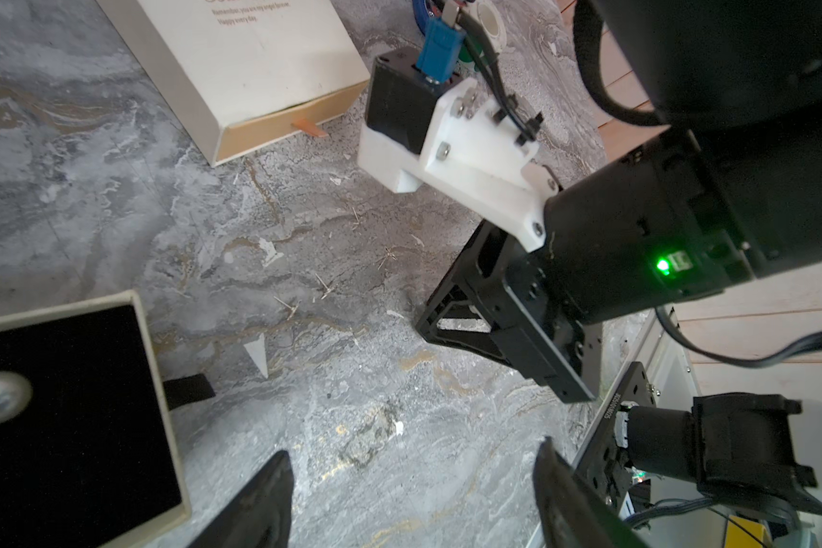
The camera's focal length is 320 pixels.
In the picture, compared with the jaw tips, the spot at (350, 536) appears lower.
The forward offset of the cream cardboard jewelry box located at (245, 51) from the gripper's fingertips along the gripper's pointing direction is 0.104 metres.
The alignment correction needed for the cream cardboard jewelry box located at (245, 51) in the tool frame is 0.073 metres left and 0.107 metres up.
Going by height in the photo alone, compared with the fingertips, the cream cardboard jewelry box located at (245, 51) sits higher.
